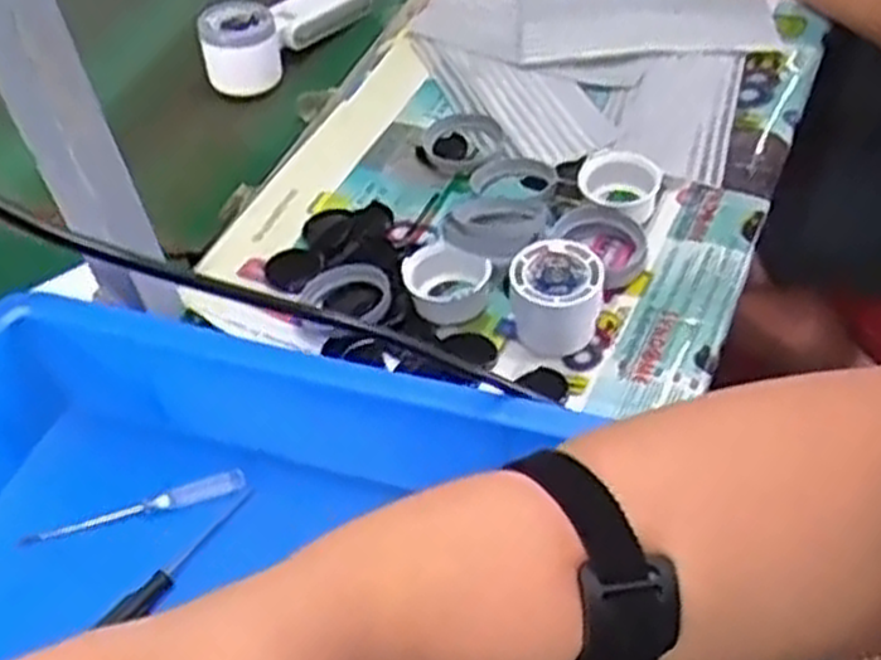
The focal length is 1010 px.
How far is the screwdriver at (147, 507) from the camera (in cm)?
54.7
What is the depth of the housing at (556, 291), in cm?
60.8
